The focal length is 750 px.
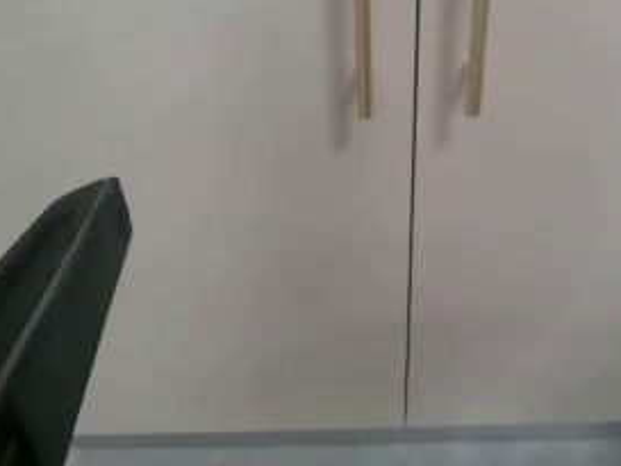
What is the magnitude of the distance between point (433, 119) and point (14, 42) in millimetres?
308

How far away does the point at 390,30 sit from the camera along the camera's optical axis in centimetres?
51.5

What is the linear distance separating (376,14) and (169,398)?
50.4 cm

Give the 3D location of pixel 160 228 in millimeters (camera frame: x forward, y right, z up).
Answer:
(648, -130, 5)

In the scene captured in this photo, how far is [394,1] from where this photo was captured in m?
0.500

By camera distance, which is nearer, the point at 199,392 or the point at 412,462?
the point at 199,392

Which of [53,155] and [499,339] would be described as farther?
[499,339]

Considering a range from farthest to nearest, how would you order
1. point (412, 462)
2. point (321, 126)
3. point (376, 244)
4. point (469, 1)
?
1. point (412, 462)
2. point (376, 244)
3. point (321, 126)
4. point (469, 1)

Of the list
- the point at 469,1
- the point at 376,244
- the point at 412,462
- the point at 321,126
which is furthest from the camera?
the point at 412,462

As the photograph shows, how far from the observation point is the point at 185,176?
23.95 inches

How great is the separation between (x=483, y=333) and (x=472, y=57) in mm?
339

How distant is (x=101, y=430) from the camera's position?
87.0cm

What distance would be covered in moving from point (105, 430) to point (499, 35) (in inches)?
24.90

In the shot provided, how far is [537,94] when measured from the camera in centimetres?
55.1

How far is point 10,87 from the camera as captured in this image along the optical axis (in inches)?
21.80

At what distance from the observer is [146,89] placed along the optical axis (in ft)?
1.812

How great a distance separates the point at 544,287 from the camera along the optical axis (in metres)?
0.703

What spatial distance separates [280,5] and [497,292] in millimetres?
356

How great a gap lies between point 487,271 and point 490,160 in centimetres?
13.3

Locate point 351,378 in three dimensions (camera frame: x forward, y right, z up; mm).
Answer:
(804, 44, -158)

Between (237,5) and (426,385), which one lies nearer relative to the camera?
(237,5)

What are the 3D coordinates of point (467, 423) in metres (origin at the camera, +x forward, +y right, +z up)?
(0.871, 0.186, -0.227)

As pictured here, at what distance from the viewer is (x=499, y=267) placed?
68.2cm
